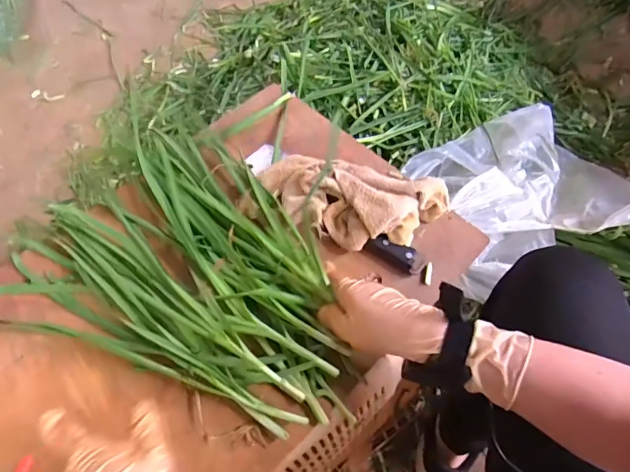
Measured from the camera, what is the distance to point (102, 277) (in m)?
0.511

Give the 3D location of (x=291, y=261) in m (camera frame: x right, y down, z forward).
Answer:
(-0.026, 0.028, 0.486)

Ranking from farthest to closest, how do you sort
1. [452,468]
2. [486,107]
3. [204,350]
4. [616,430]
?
[486,107] → [452,468] → [204,350] → [616,430]

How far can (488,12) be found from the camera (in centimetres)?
141.2

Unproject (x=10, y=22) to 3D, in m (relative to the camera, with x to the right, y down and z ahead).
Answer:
(-0.914, -0.640, 1.328)

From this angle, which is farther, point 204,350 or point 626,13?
point 626,13

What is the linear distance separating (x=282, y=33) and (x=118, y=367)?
1048 mm

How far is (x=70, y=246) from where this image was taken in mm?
539

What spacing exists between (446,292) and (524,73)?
3.348ft

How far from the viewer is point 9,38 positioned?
133.5 cm

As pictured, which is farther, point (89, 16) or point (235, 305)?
point (89, 16)

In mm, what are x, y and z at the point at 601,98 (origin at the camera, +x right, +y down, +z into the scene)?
(793, -380, 1222)

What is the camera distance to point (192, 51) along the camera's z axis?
134.8 cm

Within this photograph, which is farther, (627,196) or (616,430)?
(627,196)

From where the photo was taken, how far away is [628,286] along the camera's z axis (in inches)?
29.76

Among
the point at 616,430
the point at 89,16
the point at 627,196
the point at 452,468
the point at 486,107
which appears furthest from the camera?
the point at 89,16

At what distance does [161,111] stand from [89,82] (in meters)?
0.305

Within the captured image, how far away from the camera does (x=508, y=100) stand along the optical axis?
41.86 inches

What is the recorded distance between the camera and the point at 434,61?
1.033m

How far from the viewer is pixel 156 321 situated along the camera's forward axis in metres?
0.478

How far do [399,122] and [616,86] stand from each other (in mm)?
745

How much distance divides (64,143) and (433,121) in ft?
3.123

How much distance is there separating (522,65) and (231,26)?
86.6 centimetres
